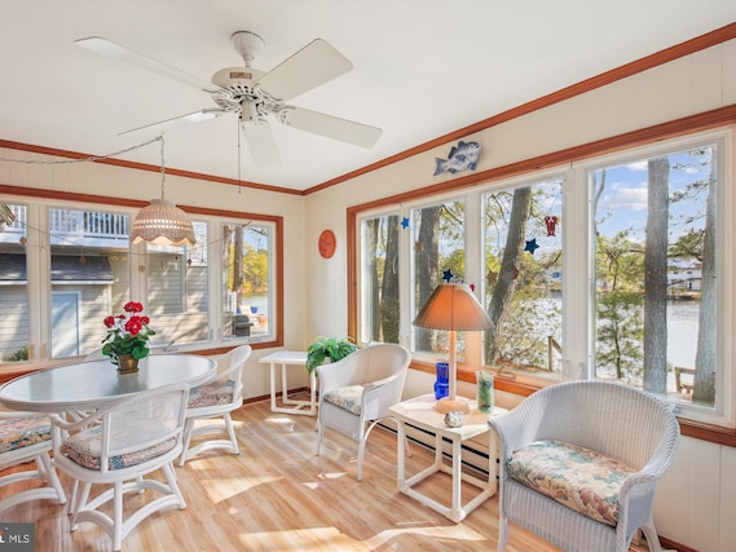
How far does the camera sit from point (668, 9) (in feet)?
5.28

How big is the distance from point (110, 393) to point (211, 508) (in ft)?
3.04

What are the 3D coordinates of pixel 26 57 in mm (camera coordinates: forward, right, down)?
(1828, -1714, -1096)

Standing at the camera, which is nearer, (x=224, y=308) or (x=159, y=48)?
(x=159, y=48)

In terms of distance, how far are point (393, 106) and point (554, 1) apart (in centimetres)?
108

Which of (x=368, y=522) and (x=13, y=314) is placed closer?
(x=368, y=522)

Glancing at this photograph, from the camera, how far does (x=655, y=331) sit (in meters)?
2.03

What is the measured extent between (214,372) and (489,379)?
1.81 m

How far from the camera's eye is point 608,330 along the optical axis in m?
2.19

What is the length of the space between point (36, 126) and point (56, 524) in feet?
8.61

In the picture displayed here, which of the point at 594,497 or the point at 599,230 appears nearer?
the point at 594,497

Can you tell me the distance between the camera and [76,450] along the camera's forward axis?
1903mm

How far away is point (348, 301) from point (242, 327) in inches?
51.1

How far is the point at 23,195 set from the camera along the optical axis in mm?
3016

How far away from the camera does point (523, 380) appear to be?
249cm

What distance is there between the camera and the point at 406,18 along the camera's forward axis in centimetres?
163

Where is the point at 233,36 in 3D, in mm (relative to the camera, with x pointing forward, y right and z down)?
(1691, -617, -1095)

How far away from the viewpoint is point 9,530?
183 cm

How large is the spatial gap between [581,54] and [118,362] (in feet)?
10.7

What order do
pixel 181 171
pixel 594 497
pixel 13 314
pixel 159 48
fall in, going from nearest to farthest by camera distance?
pixel 594 497, pixel 159 48, pixel 13 314, pixel 181 171

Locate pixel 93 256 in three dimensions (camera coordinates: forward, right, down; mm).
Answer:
(3383, -2536, -179)

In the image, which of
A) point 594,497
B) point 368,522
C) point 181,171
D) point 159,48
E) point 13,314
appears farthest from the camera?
point 181,171

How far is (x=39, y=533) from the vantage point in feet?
6.56
